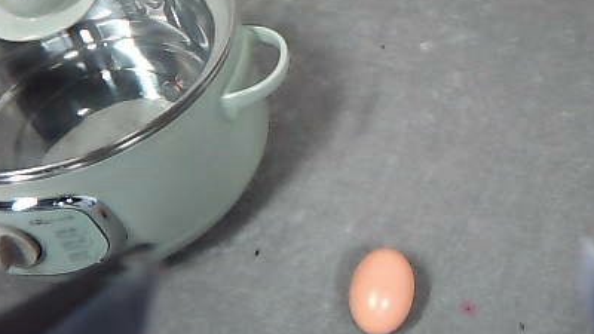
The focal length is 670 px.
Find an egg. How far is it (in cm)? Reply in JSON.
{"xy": [383, 279], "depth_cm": 43.3}
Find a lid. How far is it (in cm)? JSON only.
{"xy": [64, 49], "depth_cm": 53.6}
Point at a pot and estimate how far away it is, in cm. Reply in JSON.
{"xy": [83, 91], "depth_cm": 55.7}
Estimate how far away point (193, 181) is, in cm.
43.8
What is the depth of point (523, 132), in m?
0.55
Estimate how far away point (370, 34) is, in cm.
64.1
